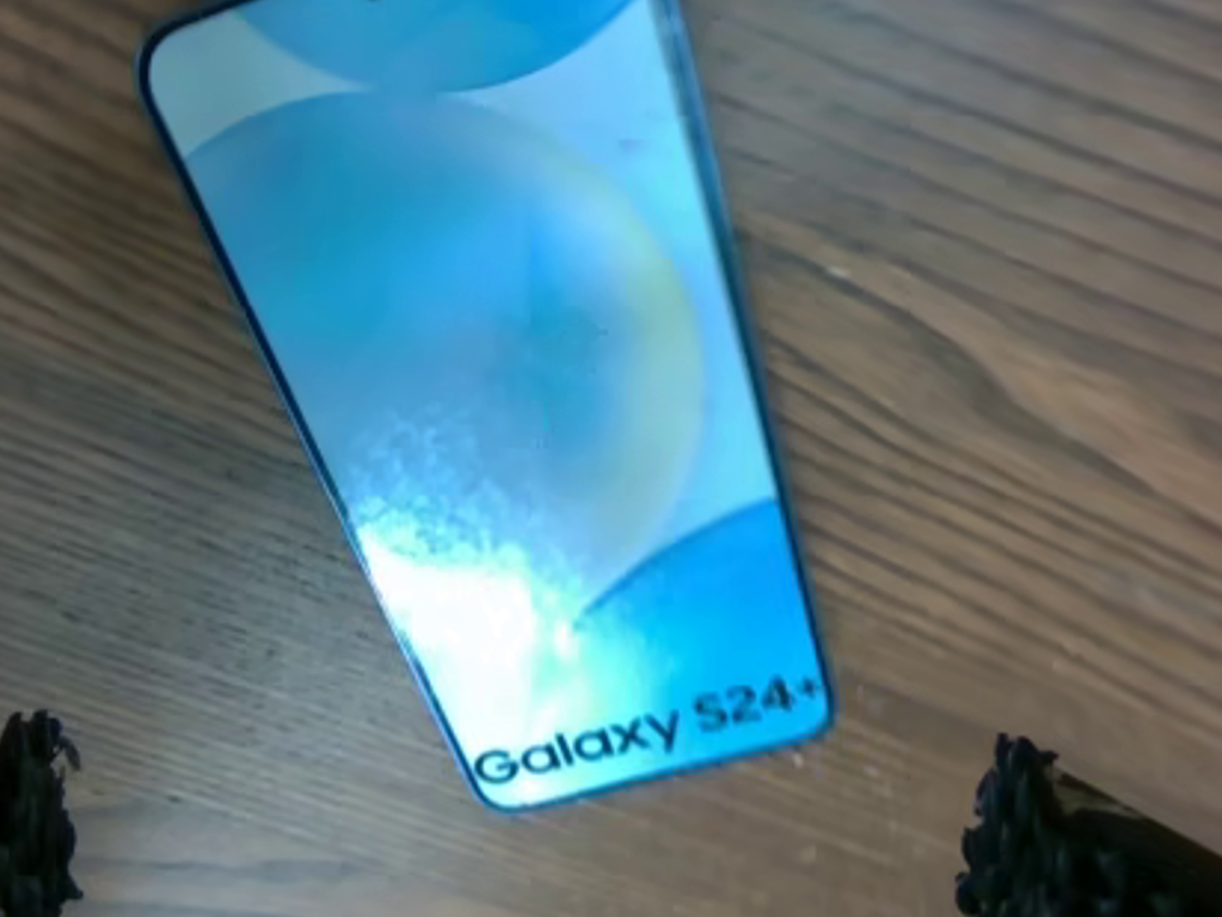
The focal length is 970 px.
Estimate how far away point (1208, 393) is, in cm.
17.0
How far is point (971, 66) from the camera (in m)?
0.146
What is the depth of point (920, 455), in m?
0.174
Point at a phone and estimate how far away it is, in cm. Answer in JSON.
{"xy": [428, 108], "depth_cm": 13.8}
